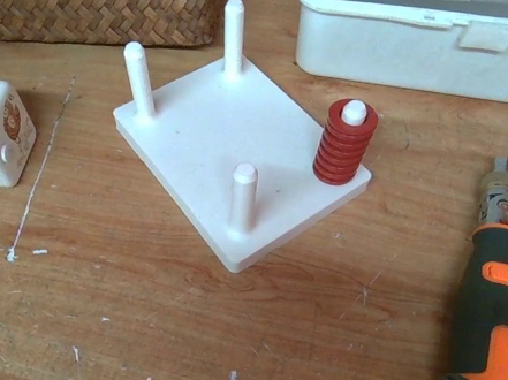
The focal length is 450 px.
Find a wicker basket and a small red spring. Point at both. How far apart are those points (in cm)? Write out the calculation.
Wicker basket: at (118, 7), depth ≈ 35.1 cm
Small red spring: at (346, 142), depth ≈ 26.9 cm
Offset across the image ≈ 20.0 cm
Depth offset = 35.1 - 26.9 = 8.2 cm
Distance = √(offset across the image² + depth offset²) = √(20.0² + 8.2²) = 21.6 cm
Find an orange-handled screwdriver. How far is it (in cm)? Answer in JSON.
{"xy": [491, 310], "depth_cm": 24.1}
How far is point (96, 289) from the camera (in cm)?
28.5
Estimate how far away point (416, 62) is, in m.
0.339
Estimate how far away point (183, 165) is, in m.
0.313
